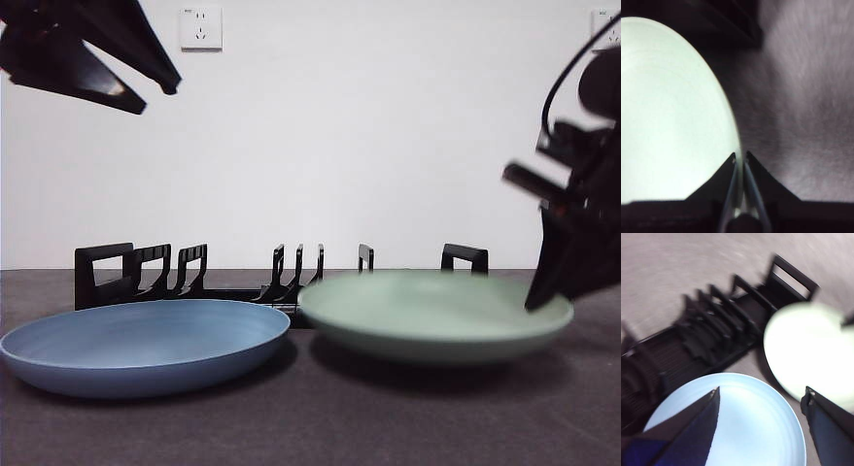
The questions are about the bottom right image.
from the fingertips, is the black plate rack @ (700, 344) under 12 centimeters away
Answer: No
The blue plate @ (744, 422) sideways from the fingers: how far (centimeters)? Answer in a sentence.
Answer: The off-center distance of the blue plate @ (744, 422) from the gripper centerline is 2.8 centimeters to the left.
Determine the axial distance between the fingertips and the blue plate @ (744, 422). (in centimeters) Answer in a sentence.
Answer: In the gripper's forward direction, the gap from the tips to the blue plate @ (744, 422) measures 15.8 centimeters.
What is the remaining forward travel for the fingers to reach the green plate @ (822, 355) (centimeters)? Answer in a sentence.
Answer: Counting only the direction the gripper points, the green plate @ (822, 355) is ahead of the jaw tips by 27.2 centimeters.
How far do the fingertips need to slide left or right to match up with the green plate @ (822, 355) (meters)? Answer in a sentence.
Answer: For the fingers to line up with the green plate @ (822, 355), the hand should shift 0.110 meters to the right.
